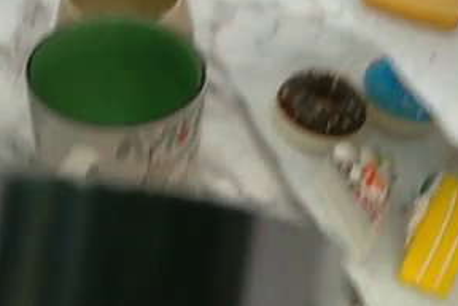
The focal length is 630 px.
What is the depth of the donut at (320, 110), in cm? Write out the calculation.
Physical span ≈ 6.6 cm
Edge pixels: (279, 127), (356, 88)
Span in pixels = √((356 - 279)² + (127 - 88)²) = 86 px
Depth = focal length · physical span / span in pixels = 630 · 6.6 / 86 = 48.3 cm
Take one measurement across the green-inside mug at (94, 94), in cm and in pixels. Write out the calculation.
Physical span ≈ 9.7 cm
Edge pixels: (30, 88), (202, 106)
Span in pixels = √((202 - 30)² + (106 - 88)²) = 173 px
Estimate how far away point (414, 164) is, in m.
0.444
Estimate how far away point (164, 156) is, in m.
0.345
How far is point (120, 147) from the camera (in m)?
0.328
